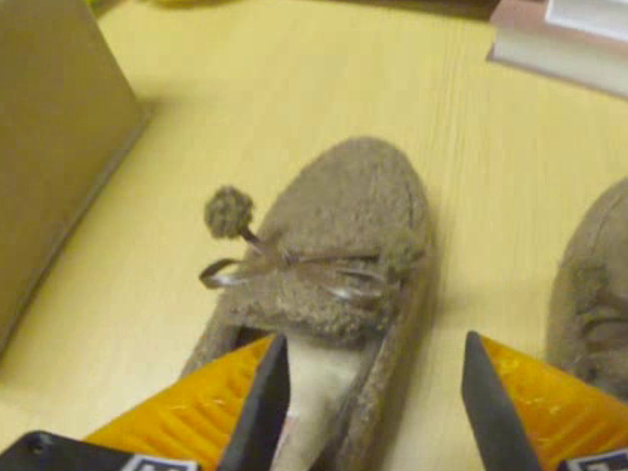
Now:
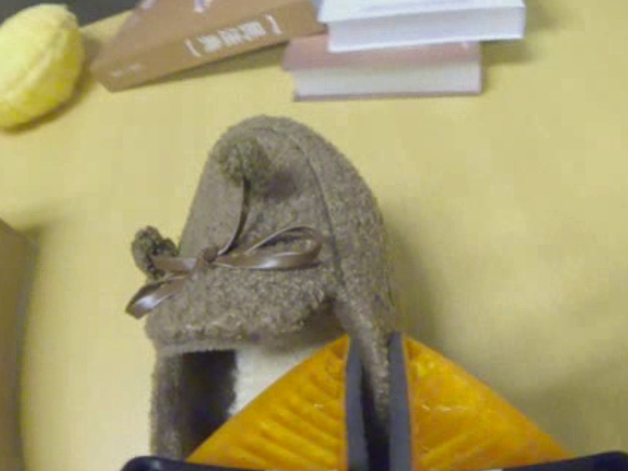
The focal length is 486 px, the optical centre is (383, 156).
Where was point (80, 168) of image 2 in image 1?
[225, 60]
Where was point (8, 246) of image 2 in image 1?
[119, 108]
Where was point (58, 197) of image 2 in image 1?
[194, 78]
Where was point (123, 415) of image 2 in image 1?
[153, 344]
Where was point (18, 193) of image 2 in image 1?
[150, 63]
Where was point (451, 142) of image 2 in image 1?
out of view
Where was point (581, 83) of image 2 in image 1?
out of view
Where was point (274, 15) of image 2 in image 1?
out of view
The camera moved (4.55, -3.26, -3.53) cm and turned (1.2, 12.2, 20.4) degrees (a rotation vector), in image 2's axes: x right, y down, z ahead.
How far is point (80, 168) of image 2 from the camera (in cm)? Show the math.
In image 1: (225, 60)
Lens distortion: too large to triangulate
Depth ≈ 39.8 cm
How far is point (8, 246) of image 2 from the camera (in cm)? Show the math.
In image 1: (119, 108)
Lens distortion: too large to triangulate
Depth ≈ 30.3 cm
